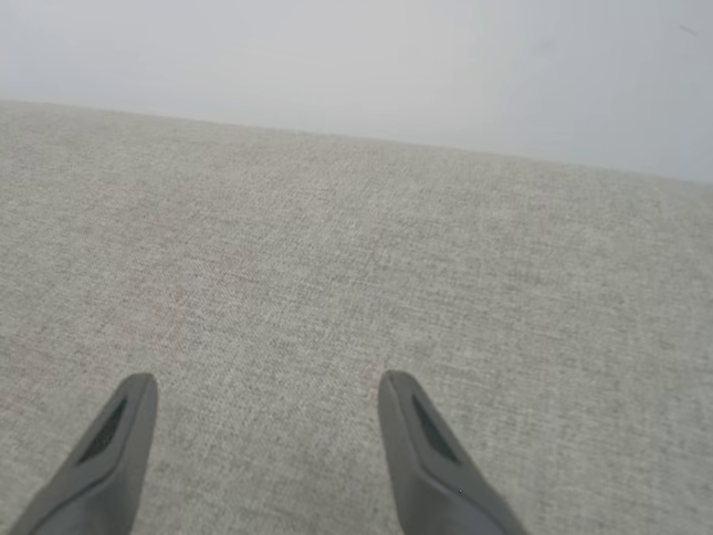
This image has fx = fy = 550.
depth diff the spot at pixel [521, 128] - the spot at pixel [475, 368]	27.2 cm
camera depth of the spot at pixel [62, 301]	15.8 cm
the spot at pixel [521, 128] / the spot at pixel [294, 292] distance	30.4 cm
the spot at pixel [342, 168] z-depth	23.9 cm
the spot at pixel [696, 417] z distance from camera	14.4 cm
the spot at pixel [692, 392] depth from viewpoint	14.9 cm
